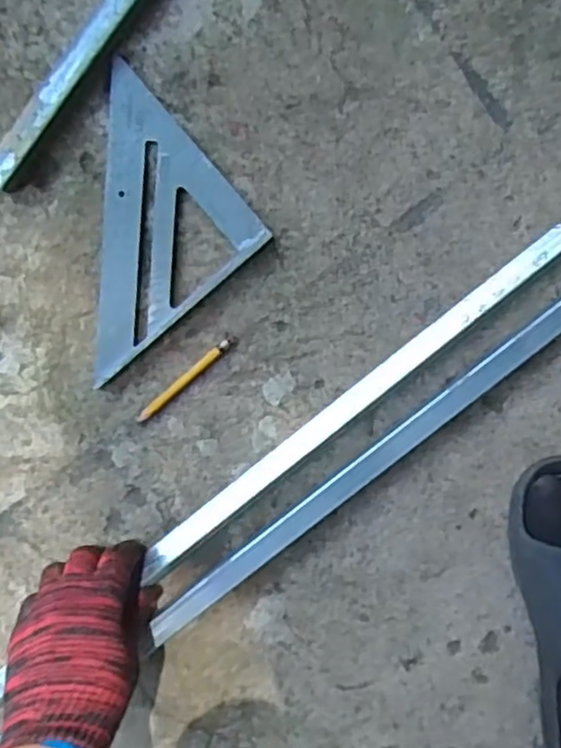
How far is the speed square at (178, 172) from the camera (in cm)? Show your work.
Edges: (121, 57), (102, 387)
True size across the line of sight ≈ 25.2 cm
Apparent size = sqrt((121 - 102)^2 + (387 - 57)^2) = 331 px
Focal length ≈ 700 px
Distance = focal length * true size / apparent size = 700 * 25.2 / 331 = 53.3 cm
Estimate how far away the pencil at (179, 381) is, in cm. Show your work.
Edges: (138, 422), (231, 339)
True size across the line of sight ≈ 9.9 cm
Apparent size = sqrt((231 - 138)^2 + (422 - 339)^2) = 125 px
Distance = focal length * true size / apparent size = 700 * 9.9 / 125 = 55.4 cm
